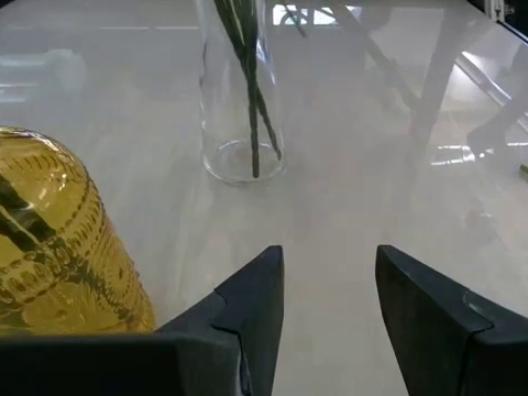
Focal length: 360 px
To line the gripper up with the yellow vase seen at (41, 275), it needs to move 8.5 centimeters left.
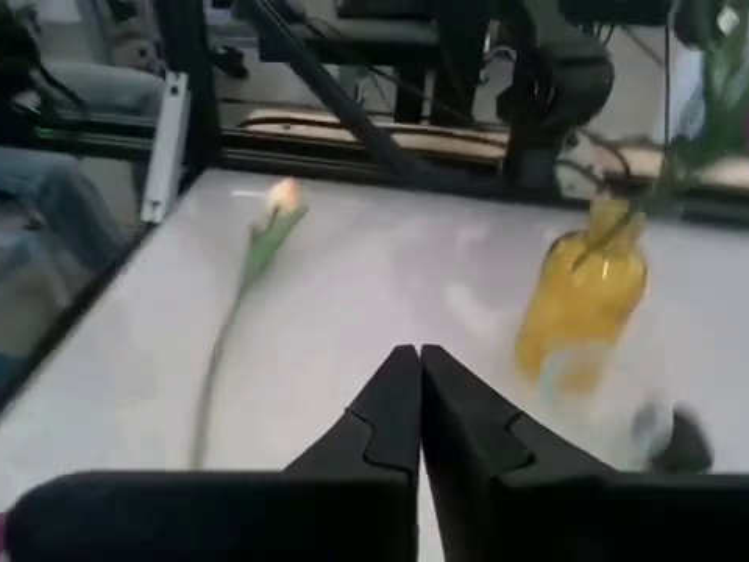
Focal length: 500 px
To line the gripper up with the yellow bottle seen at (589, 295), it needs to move 12.7 centimeters right.
